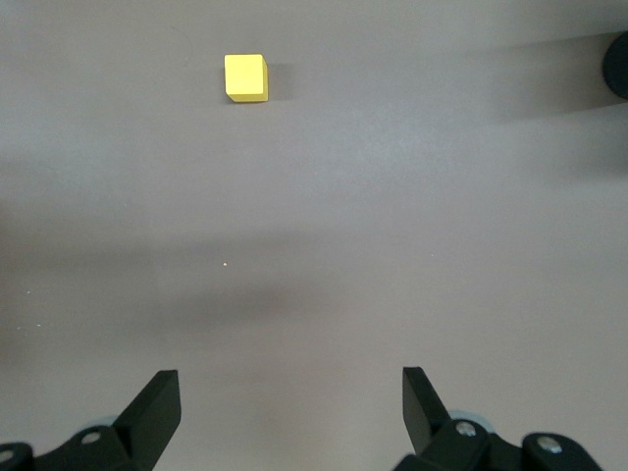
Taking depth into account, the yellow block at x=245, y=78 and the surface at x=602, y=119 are 0.495m apart.
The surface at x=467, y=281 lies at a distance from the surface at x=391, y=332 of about 0.137m.
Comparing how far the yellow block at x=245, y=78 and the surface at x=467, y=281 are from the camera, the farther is the surface at x=467, y=281.
